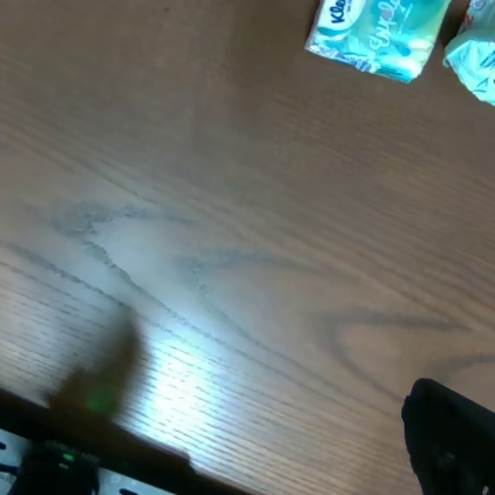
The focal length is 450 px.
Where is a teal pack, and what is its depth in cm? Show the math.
Pixel: (381, 32)
Opposite edges: (307, 41), (435, 41)
Apparent span = 435 - 307 = 128 px
Real span ≈ 7.6 cm
Distance = focal length × real span / apparent span = 450 × 7.6 / 128 = 26.7 cm
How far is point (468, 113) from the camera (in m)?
0.31
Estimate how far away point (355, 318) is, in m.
0.34
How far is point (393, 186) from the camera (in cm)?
31.9
